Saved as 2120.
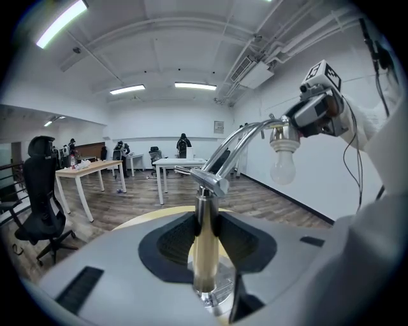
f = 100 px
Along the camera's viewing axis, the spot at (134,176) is 3.02m out.
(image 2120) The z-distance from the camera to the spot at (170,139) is 3.94m.
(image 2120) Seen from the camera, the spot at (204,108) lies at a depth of 3.92m.
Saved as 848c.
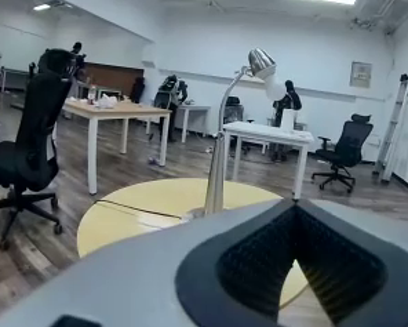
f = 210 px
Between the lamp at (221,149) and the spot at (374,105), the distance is 4.46m.
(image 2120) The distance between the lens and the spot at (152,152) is 3.51m.
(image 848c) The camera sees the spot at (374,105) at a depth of 3.20m.
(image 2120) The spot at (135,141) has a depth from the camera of 3.67m.
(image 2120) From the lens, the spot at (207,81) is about 2.76m away.
